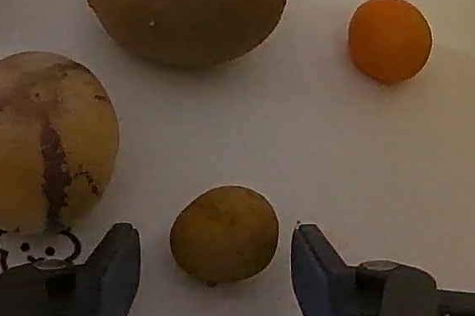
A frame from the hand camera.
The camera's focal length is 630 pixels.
Ranking the objects by how close they appear to the image's bottom edge, closest first, does the small orange at (388, 38) rank above the small brown-green fruit at (224, 234)? Format: JSON
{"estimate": "no"}
Between the small brown-green fruit at (224, 234) and the small orange at (388, 38), which has the larger pixel column number, counting from the image's left edge: the small brown-green fruit at (224, 234) or the small orange at (388, 38)? Format: JSON
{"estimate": "the small orange"}
If pixels are streamed from the bottom row upward, does the small orange at (388, 38) arrive after the small brown-green fruit at (224, 234)? Format: JSON
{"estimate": "yes"}
To slide the small orange at (388, 38) toward the centre of the photo, which side of it should you push on, left or right? Format: JSON
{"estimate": "right"}
